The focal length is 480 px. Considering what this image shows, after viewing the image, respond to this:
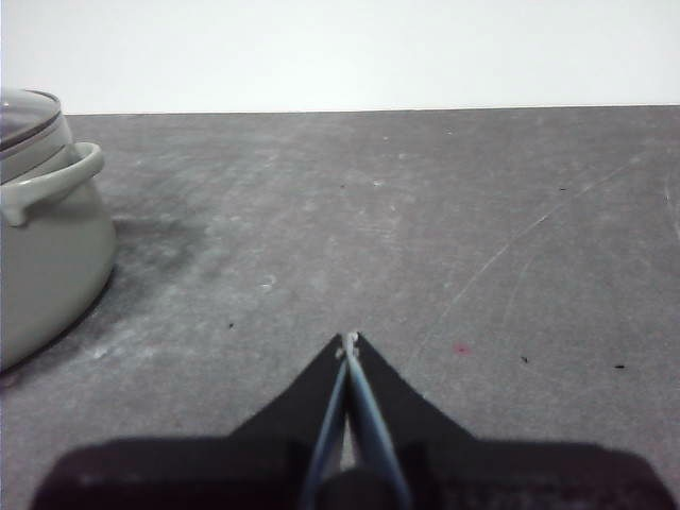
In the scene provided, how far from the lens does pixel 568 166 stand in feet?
1.717

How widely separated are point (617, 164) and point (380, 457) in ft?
1.749

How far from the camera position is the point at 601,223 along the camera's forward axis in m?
0.416

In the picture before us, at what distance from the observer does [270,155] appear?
24.64 inches

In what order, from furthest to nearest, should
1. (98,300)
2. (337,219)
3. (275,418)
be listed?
(337,219)
(98,300)
(275,418)

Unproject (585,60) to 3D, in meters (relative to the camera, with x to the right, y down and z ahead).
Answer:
(0.329, -0.269, 0.667)

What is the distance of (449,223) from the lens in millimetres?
438

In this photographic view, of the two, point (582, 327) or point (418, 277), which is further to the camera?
point (418, 277)

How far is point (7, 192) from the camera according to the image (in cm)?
26.5

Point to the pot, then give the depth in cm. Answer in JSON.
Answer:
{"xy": [49, 244], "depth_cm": 30.1}

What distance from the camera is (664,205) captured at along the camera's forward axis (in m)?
0.433

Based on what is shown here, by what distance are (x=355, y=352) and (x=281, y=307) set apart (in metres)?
0.243

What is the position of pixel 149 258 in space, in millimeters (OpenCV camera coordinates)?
(-176, 5, 425)

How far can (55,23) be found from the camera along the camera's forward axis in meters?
0.790

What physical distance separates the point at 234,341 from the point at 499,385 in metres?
0.172

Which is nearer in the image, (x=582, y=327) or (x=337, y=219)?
(x=582, y=327)

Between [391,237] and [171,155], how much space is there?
37.6cm

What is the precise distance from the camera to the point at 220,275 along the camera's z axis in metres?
0.395
